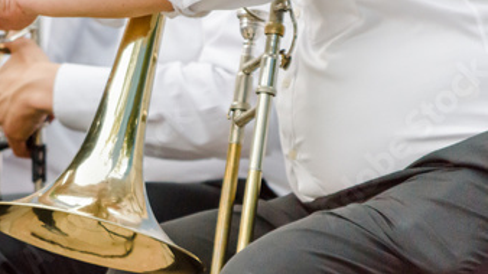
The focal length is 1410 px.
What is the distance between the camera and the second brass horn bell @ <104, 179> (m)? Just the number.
1.29
